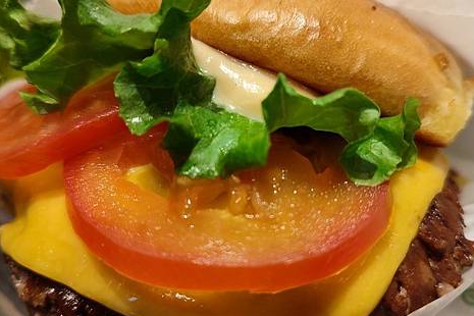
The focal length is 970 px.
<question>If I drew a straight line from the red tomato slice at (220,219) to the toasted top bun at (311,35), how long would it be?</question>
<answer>Roughly 46 mm.</answer>
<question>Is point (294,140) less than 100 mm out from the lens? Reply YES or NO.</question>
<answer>NO.</answer>
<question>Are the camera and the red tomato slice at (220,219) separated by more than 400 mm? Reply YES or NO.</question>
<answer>NO.</answer>
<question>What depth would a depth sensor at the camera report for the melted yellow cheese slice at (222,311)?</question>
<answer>Roughly 211 mm.</answer>
